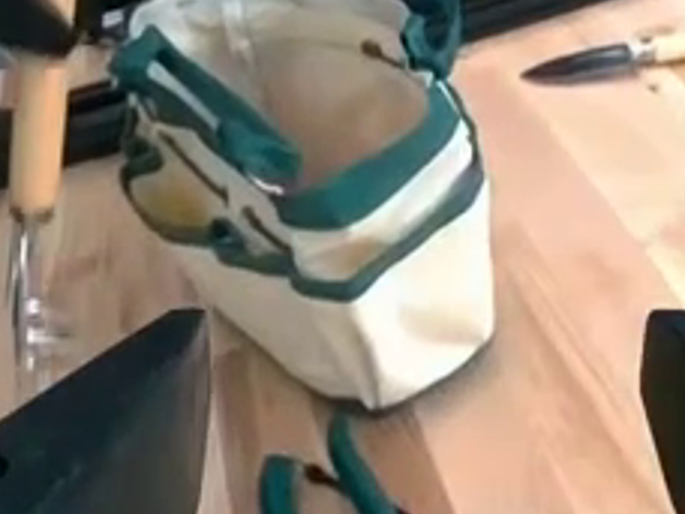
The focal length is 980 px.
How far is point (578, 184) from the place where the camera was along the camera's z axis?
533 mm

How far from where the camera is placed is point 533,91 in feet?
2.002

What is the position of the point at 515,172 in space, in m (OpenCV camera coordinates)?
(0.099, -0.049, 0.552)

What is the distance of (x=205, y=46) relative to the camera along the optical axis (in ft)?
1.632

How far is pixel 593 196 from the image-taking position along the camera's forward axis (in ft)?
1.711

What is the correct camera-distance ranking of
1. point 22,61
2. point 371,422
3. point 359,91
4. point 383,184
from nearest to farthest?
point 22,61, point 383,184, point 371,422, point 359,91

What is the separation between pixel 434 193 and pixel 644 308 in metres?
0.145

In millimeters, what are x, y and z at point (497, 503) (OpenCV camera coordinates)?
(62, 98, 397)

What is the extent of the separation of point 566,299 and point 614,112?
0.158m

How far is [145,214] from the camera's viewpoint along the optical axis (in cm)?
43.8

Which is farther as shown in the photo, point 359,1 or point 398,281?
point 359,1

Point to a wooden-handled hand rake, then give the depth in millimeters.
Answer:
(40, 130), 319 millimeters

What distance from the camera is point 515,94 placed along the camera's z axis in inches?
24.08

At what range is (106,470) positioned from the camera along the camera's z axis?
0.238 ft

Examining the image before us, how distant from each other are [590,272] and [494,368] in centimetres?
7.6

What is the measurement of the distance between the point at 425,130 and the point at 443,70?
0.033m

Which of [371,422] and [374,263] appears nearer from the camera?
[374,263]

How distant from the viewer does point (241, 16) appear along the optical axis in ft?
1.594
